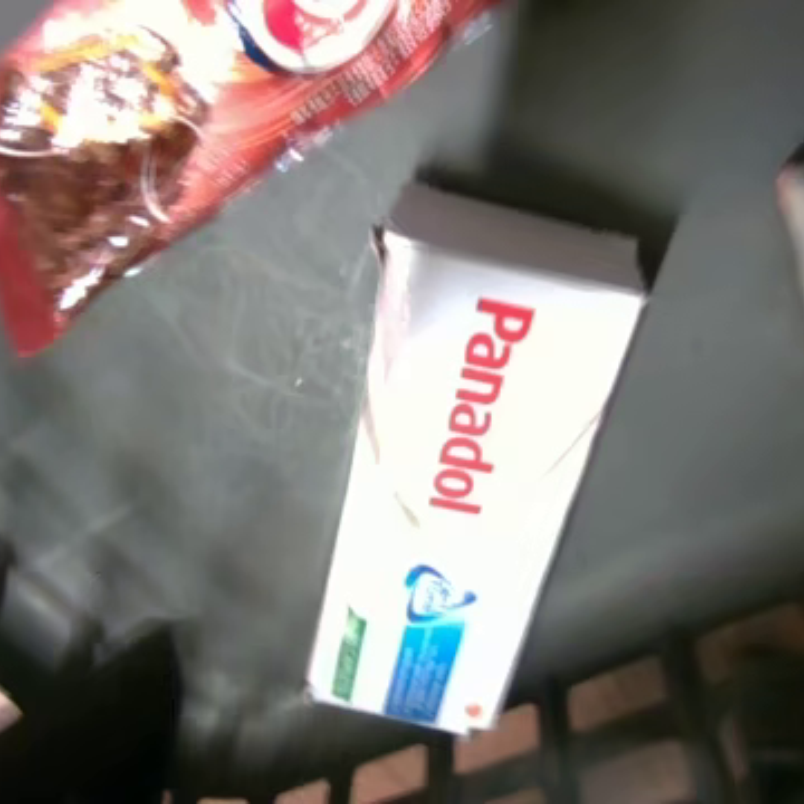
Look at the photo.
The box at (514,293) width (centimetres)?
Roughly 4.7 cm
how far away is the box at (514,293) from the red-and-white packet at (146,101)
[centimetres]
Roughly 7.4 cm
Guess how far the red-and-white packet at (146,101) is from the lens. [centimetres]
Roughly 12.8 cm
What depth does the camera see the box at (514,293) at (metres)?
Roughly 0.134 m
